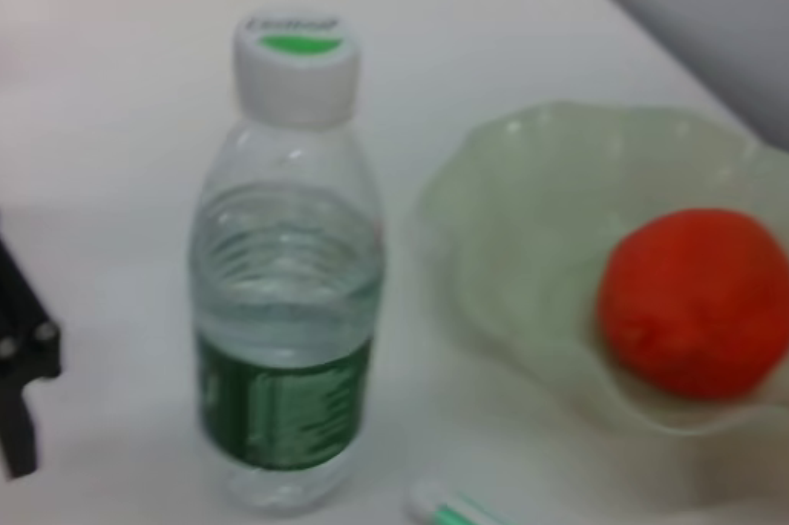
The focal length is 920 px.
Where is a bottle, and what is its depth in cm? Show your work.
Location: (285, 256)
Opposite edges: (190, 261), (383, 261)
Span in pixels = 383 − 190 = 193 px
Physical span ≈ 5.7 cm
Depth = focal length × physical span / span in pixels = 920 × 5.7 / 193 = 27.2 cm
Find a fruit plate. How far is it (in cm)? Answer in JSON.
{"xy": [526, 213], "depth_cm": 46.6}
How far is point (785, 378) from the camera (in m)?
0.411
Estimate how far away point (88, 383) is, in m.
0.363
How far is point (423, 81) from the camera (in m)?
0.579
